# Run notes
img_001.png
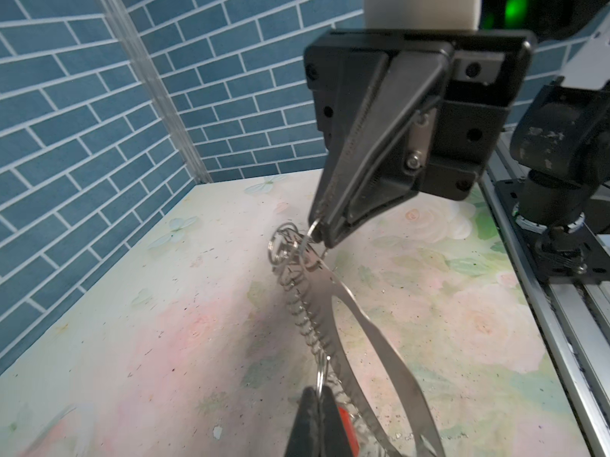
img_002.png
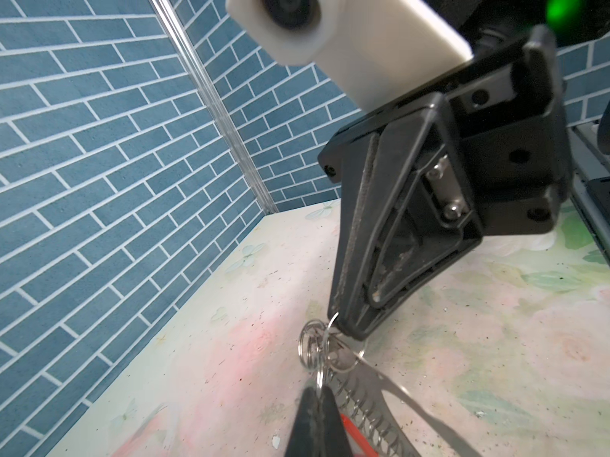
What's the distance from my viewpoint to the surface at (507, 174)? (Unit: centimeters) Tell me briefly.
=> It's about 10.0 cm away.
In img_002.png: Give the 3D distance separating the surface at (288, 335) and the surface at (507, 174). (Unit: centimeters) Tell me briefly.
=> roughly 33.2 cm
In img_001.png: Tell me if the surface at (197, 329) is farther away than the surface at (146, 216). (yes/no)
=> no
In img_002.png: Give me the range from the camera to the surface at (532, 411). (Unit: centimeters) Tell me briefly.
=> About 18.6 cm from the camera.
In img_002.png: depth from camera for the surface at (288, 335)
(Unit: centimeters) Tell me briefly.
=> I'd say 36.7 cm.
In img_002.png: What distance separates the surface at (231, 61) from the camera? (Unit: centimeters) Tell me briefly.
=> Close to 68.8 cm.
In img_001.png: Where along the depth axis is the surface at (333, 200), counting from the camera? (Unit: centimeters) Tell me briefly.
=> The surface at (333, 200) sits about 9.9 cm away.
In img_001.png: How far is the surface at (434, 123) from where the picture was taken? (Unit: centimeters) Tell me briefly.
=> I'd say 11.6 cm.
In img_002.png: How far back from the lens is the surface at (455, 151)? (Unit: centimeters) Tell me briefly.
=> 9.9 cm from the camera.
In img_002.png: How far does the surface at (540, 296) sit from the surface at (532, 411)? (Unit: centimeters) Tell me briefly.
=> Roughly 11.6 cm.
